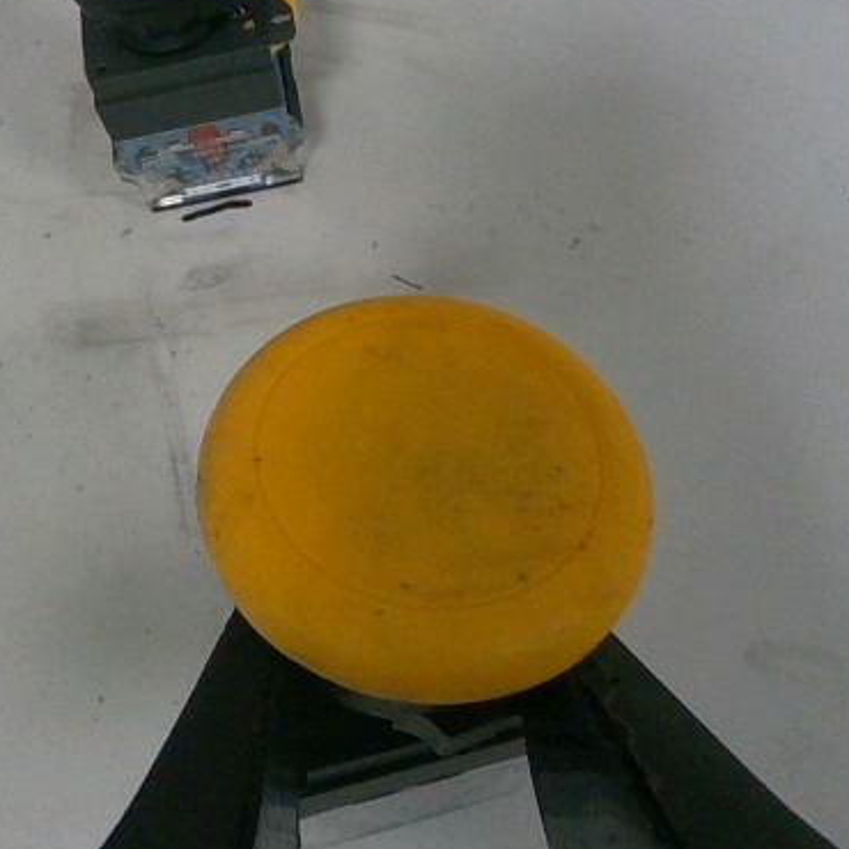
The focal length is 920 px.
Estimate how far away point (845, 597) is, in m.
0.14
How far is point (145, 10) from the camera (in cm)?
14.1
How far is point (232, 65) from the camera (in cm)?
15.3
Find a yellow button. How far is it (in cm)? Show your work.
Pixel: (423, 485)
Endpoints: (198, 500), (650, 500)
Size in the image = 650 - 198 = 452 px
Real size ≈ 3.7 cm
Distance from the camera = focal length · real size / size in the image = 920 · 3.7 / 452 = 7.5 cm
